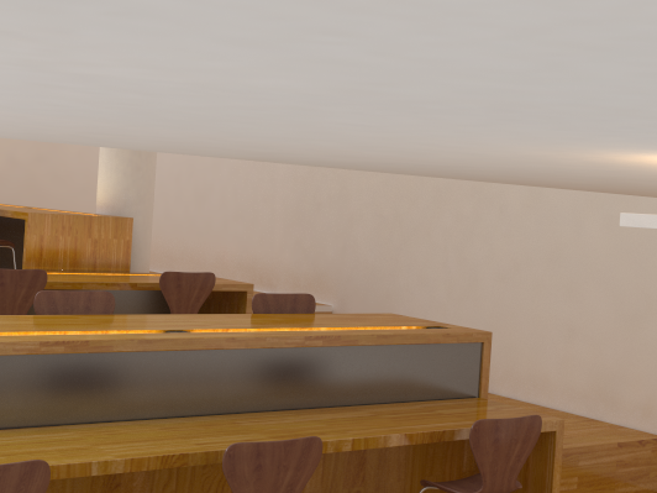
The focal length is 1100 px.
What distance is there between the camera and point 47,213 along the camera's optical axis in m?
7.30

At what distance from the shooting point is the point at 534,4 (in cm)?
41

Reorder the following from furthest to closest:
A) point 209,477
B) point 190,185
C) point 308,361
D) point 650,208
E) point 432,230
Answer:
point 190,185 > point 432,230 > point 650,208 > point 308,361 > point 209,477

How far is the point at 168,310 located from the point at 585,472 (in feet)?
10.7

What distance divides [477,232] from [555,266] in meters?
0.72

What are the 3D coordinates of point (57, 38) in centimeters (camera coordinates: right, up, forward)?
(-15, 11, 59)

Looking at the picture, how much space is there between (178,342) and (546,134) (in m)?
3.36

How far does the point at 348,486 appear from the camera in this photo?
4771 mm

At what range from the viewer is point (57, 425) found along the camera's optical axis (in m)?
4.00

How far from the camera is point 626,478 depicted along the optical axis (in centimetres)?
595

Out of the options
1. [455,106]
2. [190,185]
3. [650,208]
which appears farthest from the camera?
[190,185]

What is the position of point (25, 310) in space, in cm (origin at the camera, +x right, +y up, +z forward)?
(-169, -36, 610)

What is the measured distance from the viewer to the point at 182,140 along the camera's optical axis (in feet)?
5.18

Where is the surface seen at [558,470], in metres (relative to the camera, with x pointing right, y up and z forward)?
(1.01, -0.98, 4.84)

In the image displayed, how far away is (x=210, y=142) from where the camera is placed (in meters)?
1.59

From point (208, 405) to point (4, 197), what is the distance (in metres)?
7.02

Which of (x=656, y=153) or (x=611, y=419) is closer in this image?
(x=656, y=153)

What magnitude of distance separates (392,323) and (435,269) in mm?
2382

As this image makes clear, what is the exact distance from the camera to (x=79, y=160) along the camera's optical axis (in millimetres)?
11193

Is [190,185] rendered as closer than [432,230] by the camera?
No

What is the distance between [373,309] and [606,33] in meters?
7.80

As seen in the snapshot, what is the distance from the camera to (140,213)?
8088 mm

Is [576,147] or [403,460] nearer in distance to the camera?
[576,147]
